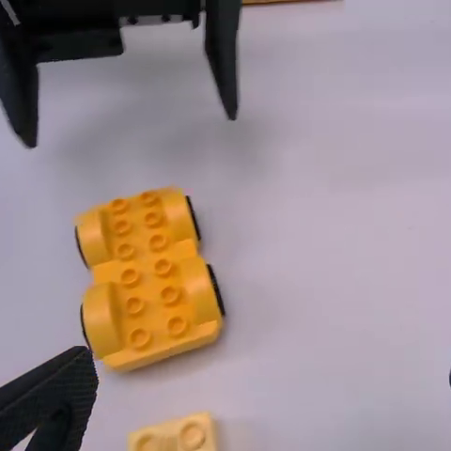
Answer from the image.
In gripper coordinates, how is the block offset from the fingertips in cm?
left 3.6 cm; down 5.5 cm; forward 1.9 cm
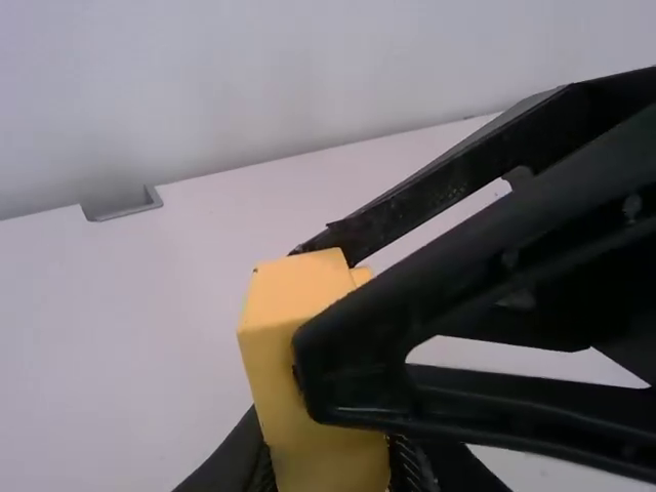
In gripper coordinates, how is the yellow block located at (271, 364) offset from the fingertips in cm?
left 1.0 cm; up 3.0 cm; back 2.3 cm
